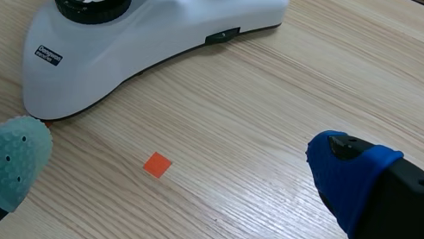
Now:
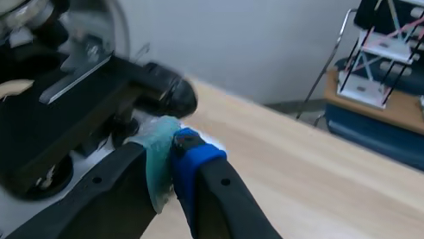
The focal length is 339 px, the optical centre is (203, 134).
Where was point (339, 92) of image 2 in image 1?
out of view
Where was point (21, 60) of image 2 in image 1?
out of view
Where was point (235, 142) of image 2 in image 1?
out of view
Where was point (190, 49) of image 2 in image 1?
out of view
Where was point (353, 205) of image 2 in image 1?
out of view
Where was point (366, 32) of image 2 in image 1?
out of view
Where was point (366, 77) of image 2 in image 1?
out of view
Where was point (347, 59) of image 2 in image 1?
out of view
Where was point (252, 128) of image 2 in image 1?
out of view
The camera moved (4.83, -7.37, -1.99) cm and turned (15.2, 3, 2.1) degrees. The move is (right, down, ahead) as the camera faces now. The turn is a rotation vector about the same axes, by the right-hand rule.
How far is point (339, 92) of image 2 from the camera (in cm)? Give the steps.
In image 1: out of view, so can't triangulate
Depth by eye ≈ 117.6 cm
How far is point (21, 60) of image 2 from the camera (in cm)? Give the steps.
In image 1: out of view, so can't triangulate
Depth by eye ≈ 25.0 cm
